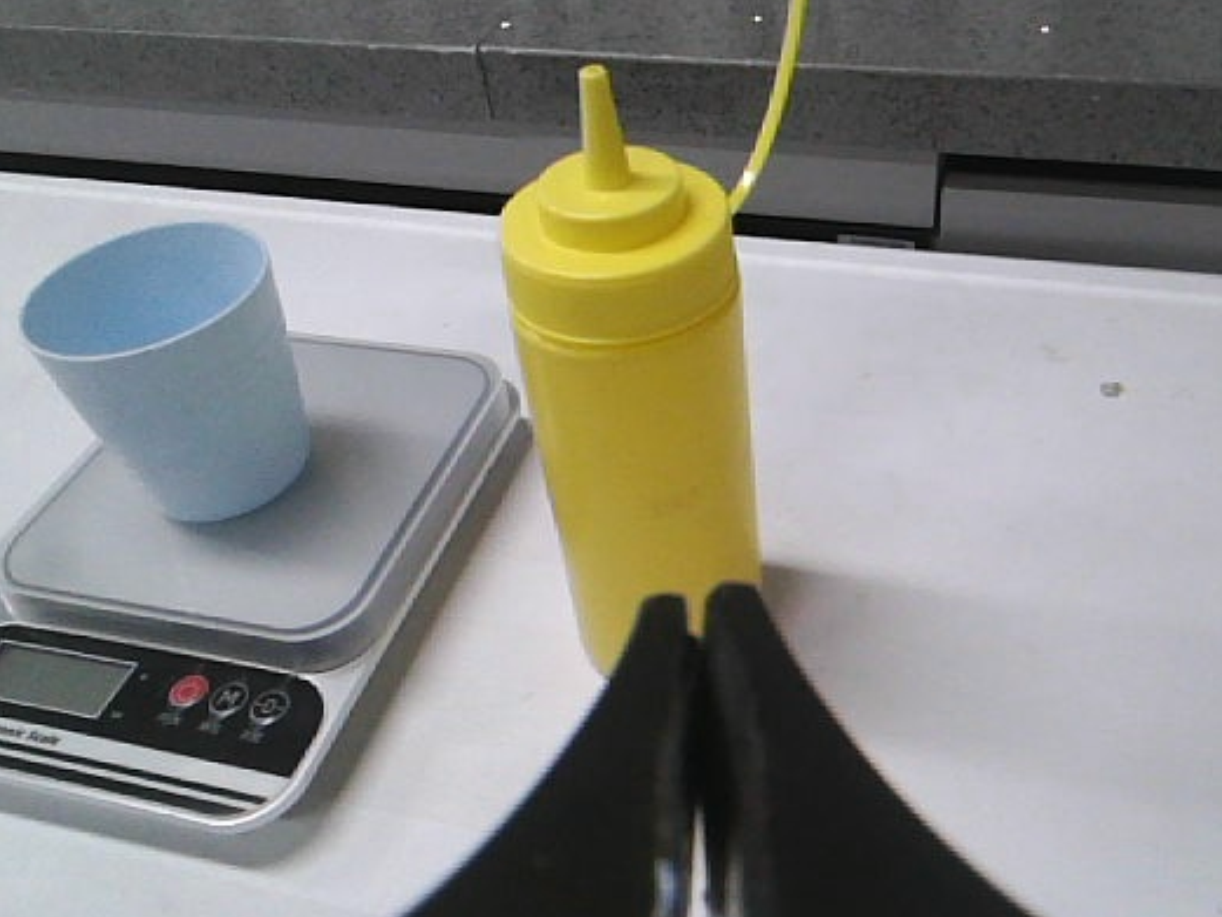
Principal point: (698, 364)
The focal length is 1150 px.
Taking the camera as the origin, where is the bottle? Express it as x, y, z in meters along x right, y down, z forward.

(-0.019, -0.026, 0.283)

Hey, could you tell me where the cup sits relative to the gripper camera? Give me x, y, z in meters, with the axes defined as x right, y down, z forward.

(-0.152, 0.009, 0.360)

